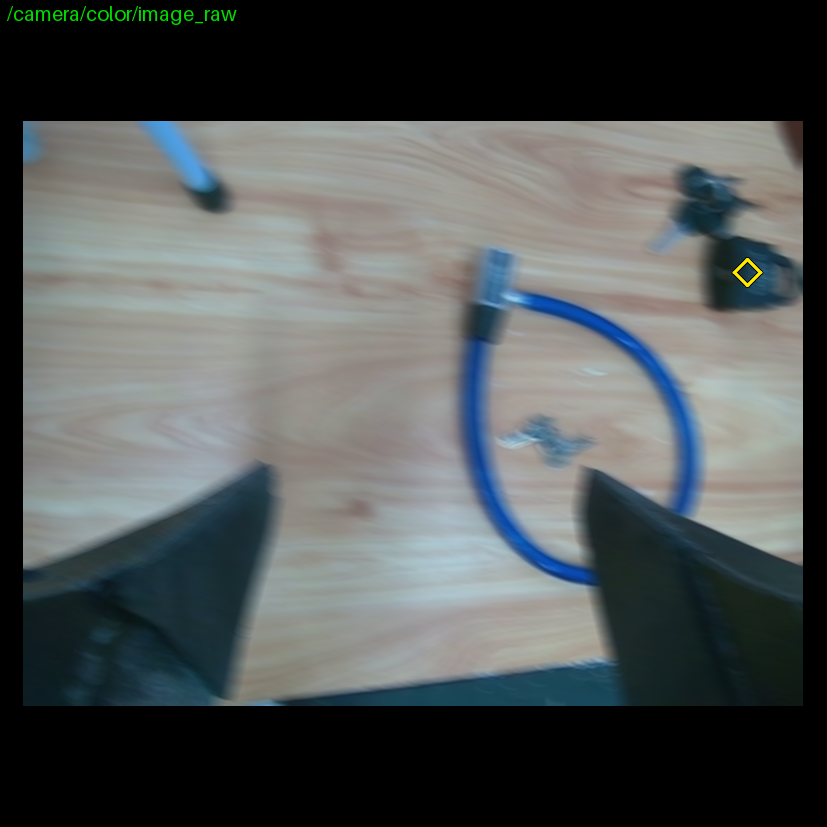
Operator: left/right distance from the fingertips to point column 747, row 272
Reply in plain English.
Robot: Maybe 24.4 centimeters right.
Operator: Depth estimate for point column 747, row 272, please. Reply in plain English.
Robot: Depth: 40.1 centimeters.
